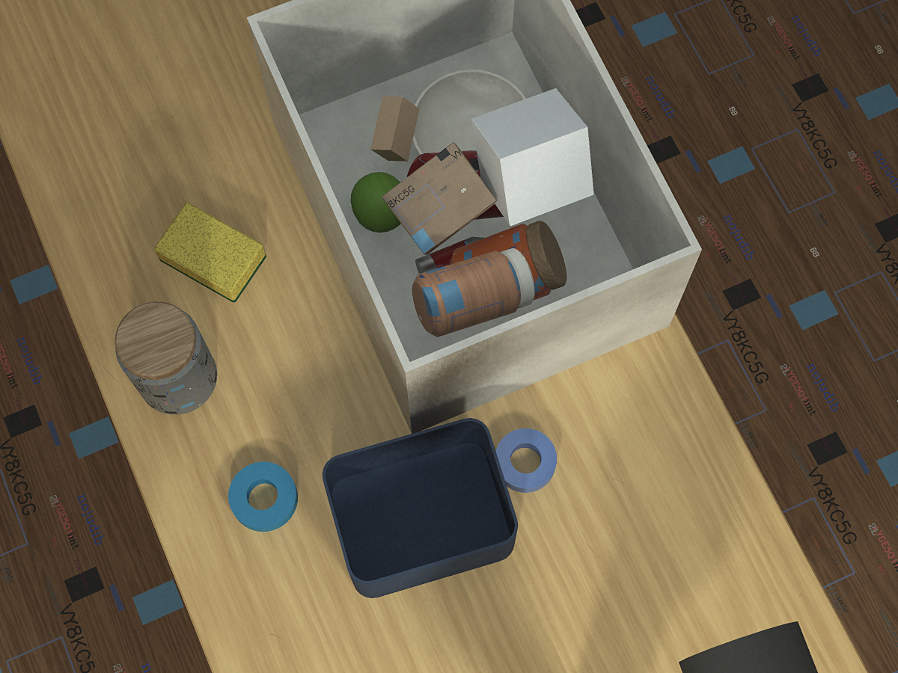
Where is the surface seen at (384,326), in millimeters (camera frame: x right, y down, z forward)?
(-59, -9, 1355)

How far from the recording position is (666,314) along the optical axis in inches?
60.34

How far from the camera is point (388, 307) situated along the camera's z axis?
5.206 ft

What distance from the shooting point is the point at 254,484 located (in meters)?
1.519

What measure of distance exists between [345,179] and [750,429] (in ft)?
3.706

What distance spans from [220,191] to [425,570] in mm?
497

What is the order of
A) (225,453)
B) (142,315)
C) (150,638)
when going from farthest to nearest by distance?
(150,638) → (225,453) → (142,315)

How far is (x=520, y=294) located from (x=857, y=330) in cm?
131.5

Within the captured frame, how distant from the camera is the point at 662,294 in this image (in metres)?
1.459

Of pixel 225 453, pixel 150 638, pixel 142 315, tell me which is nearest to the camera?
pixel 142 315

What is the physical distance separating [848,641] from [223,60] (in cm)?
92.8

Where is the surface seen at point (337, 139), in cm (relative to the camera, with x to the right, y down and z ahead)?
(-12.5, -22.1, 165.1)

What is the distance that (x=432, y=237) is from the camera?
143.9 centimetres

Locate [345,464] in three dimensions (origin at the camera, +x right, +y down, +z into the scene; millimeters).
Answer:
(-104, 129, 1479)

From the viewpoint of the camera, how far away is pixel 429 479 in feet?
5.008

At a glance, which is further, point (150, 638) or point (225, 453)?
point (150, 638)

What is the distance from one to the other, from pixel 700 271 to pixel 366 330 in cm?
116.6

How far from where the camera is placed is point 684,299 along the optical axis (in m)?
2.588

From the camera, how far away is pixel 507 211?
142.0 cm

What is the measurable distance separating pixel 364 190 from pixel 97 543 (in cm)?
113.4

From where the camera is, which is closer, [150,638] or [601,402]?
[601,402]

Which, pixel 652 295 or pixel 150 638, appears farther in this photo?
pixel 150 638

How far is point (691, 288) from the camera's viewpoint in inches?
102.16
